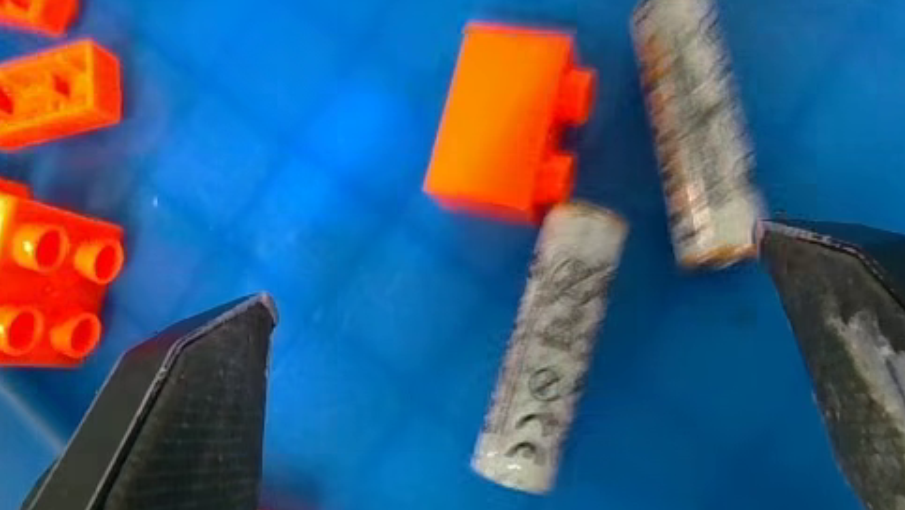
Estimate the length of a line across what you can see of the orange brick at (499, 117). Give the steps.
Actual span ~ 2.6 cm
Edges: (446, 105), (573, 135)
Span in pixels = sqrt((573 - 446)**2 + (135 - 105)**2) = 130 px
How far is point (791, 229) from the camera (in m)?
0.093
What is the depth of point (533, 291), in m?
0.126
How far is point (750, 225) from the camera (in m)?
0.120
